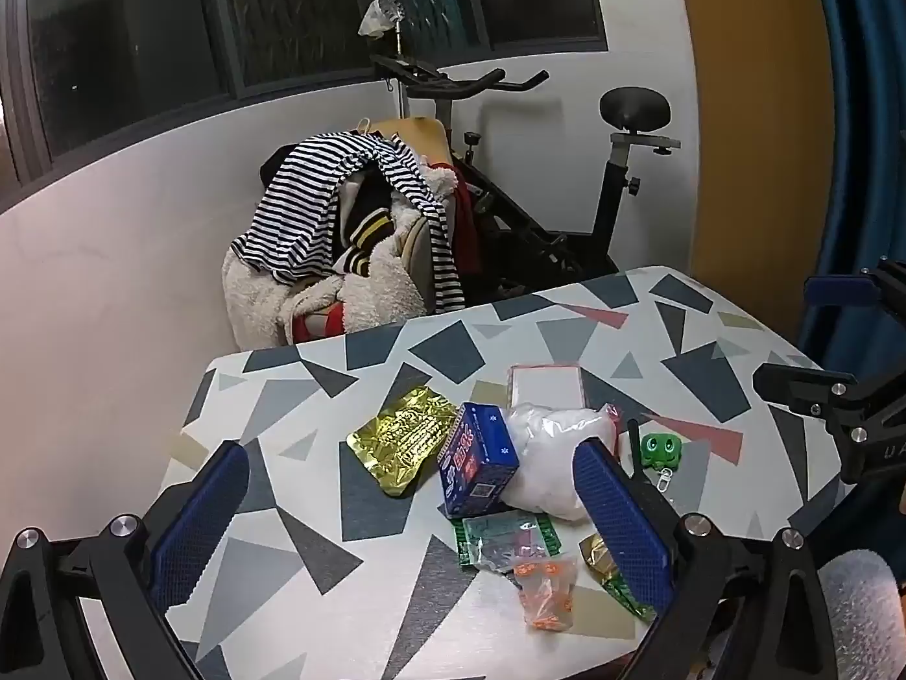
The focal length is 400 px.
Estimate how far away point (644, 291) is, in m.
0.640
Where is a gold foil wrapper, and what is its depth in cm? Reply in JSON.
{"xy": [408, 433], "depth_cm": 45.4}
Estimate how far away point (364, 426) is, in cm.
48.6
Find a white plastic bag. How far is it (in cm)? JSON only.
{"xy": [545, 435], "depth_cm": 33.6}
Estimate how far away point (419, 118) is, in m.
1.060
